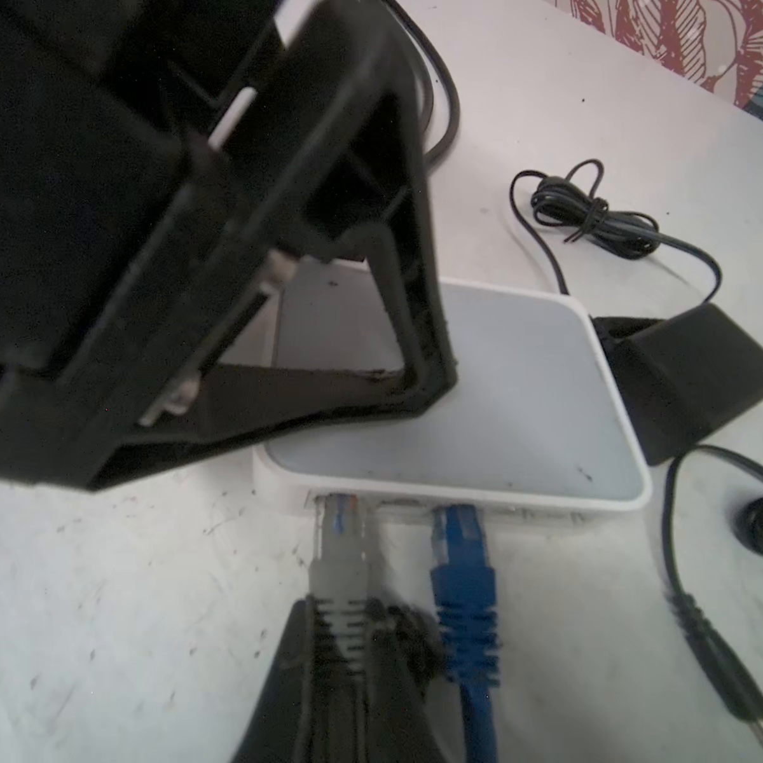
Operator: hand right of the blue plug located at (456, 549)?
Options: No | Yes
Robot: No
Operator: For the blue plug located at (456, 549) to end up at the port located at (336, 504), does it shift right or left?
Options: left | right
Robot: left
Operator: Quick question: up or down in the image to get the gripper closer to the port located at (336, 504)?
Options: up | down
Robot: up
